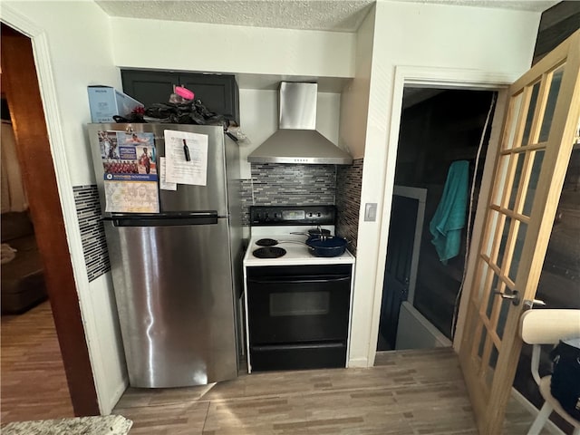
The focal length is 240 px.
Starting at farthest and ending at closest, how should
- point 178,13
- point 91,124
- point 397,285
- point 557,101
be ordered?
point 397,285, point 178,13, point 91,124, point 557,101

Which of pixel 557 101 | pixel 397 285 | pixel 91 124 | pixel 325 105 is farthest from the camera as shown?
pixel 397 285

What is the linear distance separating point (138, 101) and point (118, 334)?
5.31 feet

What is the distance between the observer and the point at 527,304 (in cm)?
112

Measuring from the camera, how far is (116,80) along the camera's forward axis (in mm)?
1651

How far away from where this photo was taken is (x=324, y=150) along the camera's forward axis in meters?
1.80

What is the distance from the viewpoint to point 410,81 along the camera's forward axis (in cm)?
151

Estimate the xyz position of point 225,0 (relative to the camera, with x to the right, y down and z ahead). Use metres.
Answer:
(-0.38, -1.28, 1.40)

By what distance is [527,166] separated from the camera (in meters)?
1.30

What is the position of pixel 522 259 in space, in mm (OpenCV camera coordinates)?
(1134, 206, 1157)

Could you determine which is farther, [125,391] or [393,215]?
[393,215]

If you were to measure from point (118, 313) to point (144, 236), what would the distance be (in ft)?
1.93

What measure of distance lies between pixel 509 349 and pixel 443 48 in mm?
1731

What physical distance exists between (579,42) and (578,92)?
0.21m

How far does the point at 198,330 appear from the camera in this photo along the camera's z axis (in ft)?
5.12

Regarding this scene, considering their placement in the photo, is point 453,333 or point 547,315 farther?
point 453,333

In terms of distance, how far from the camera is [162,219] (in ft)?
4.59

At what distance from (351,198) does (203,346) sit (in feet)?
4.86

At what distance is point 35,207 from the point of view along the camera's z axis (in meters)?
1.18

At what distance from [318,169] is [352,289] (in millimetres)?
1089

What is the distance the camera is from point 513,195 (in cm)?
153

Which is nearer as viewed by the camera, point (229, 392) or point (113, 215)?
point (113, 215)

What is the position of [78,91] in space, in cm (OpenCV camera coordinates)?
(-115, -69, 129)
